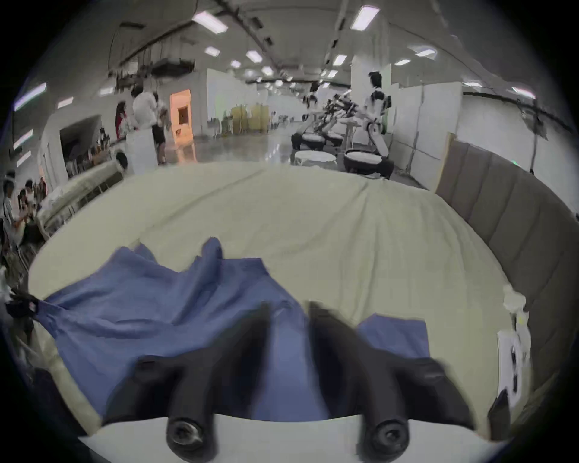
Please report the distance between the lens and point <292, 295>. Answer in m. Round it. Approximately 0.26 m.
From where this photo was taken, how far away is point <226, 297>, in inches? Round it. Looks like 9 in.
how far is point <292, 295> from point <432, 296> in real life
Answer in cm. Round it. Just about 28 cm.
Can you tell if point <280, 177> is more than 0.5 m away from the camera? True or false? true
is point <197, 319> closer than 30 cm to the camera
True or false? true
